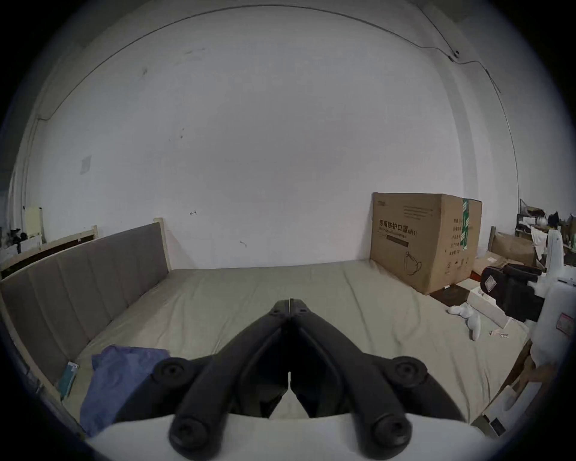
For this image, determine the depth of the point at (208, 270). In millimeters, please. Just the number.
1060
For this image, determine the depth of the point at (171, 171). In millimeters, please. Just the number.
945
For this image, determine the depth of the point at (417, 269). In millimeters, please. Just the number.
709
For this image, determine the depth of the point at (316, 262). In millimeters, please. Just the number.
1168
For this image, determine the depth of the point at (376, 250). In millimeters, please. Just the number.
1112
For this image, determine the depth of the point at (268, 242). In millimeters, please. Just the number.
1108
